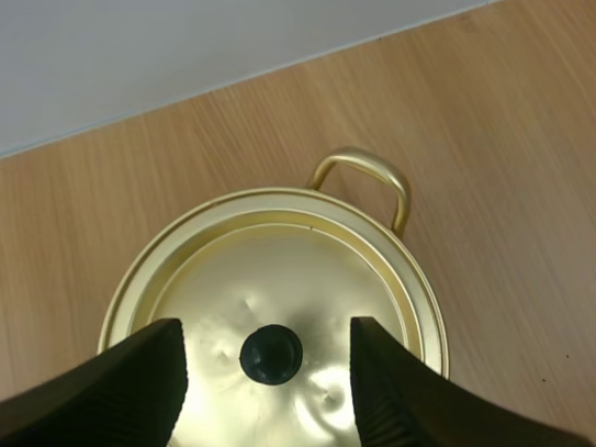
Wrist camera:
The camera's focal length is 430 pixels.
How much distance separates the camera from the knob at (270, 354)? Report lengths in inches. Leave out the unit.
7.2
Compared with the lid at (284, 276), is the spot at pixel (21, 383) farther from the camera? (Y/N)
Y
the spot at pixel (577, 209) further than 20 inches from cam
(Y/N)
N
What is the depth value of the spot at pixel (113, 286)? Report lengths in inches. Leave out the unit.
11.6
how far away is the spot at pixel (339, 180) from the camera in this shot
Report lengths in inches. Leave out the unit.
11.9
